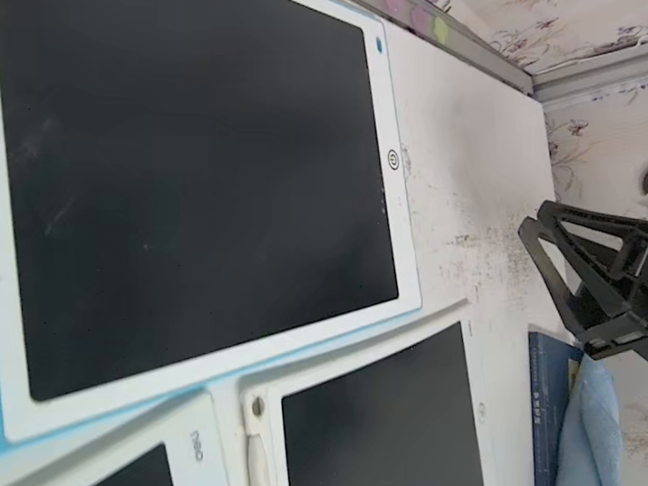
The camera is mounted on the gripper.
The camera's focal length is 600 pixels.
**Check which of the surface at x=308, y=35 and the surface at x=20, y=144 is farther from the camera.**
The surface at x=308, y=35

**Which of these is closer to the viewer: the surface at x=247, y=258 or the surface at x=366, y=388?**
The surface at x=247, y=258

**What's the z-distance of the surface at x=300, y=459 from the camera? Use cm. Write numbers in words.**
Thirty centimetres

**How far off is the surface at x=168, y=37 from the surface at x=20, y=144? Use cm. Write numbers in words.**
Eight centimetres

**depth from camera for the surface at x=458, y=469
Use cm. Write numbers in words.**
Forty-two centimetres

